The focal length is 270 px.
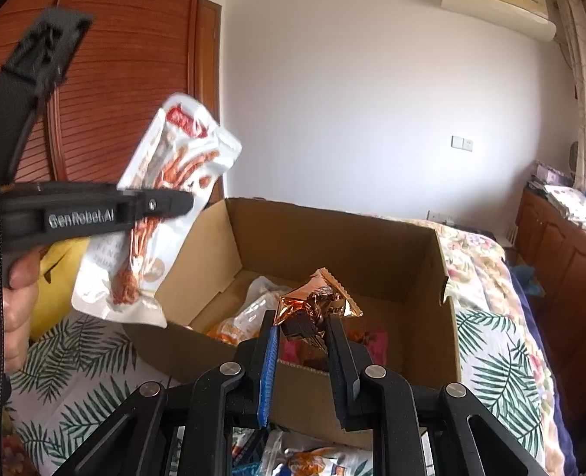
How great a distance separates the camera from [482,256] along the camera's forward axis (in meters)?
0.934

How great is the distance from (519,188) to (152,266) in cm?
223.7

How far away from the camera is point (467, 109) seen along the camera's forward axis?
4.602 ft

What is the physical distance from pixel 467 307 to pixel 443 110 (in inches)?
56.61

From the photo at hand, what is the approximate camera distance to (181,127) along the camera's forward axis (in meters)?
0.171

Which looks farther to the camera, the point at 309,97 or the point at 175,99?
the point at 309,97

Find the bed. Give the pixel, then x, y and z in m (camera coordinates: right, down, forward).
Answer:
[499, 353], at (0.273, 0.149, 0.250)

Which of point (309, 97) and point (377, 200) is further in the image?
point (377, 200)

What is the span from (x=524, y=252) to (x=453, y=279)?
116.5 centimetres

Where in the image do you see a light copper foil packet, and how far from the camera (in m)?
(317, 301), 0.116 m

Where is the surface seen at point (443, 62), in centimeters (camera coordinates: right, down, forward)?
(101.3, -121.9, 131.7)

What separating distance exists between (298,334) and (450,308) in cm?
13.7

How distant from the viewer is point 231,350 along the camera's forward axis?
15.2cm

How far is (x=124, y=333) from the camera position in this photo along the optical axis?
11.53 inches

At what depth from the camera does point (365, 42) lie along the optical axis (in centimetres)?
145.3

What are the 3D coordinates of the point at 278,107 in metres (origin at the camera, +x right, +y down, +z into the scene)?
(-0.119, -1.012, 1.899)

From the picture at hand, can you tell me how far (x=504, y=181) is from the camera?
1.483 m

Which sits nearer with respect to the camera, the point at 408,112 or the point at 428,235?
the point at 428,235

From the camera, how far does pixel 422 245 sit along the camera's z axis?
30.7 cm

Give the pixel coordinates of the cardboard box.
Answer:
(343,240)
